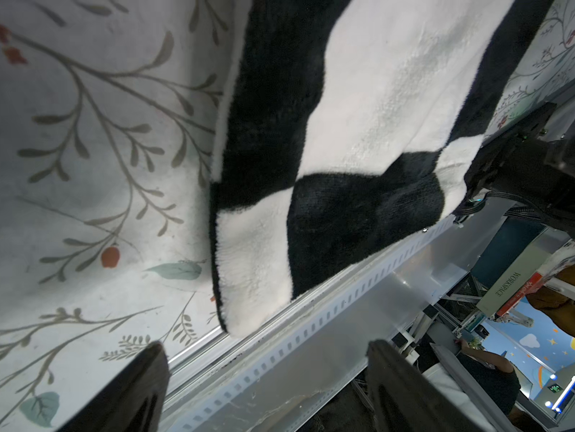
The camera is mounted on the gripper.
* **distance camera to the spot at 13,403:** 4 in
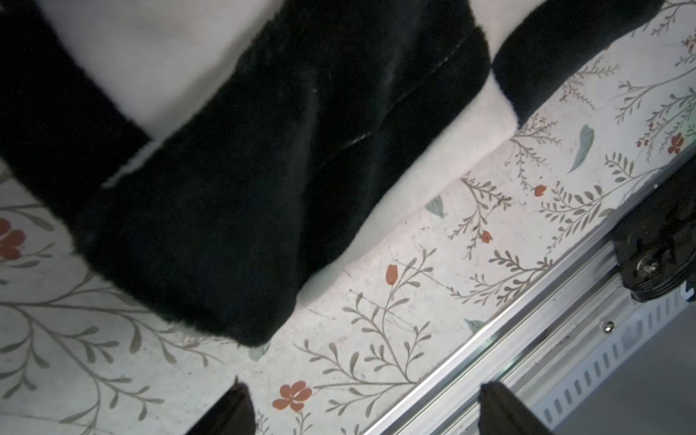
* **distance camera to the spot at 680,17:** 7 in
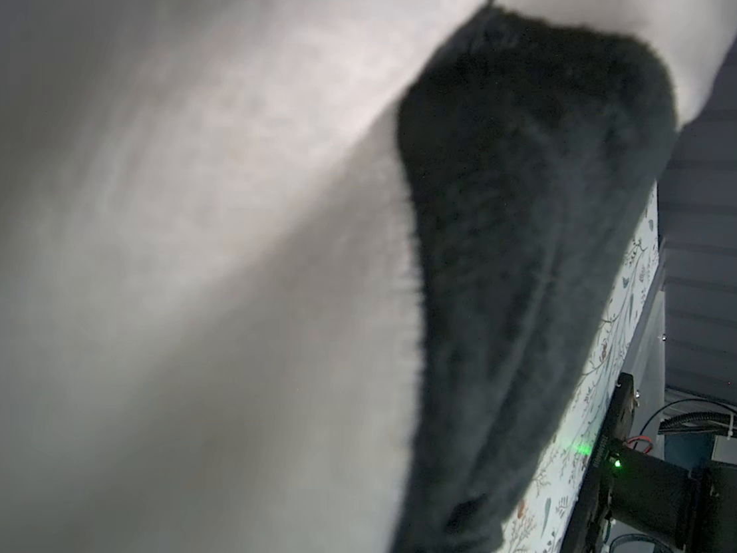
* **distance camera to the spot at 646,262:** 20 in
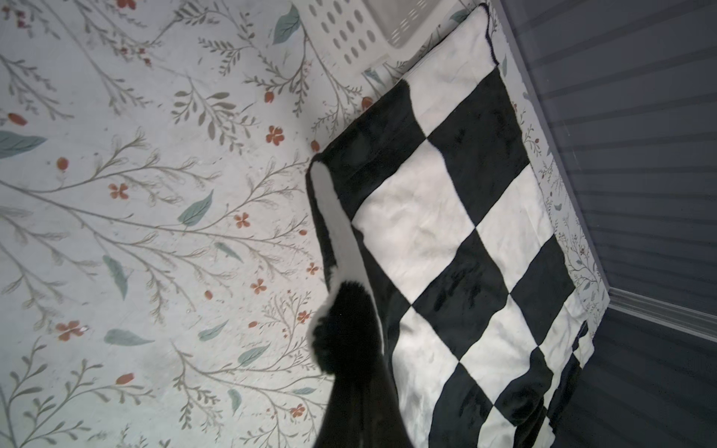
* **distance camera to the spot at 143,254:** 8 in
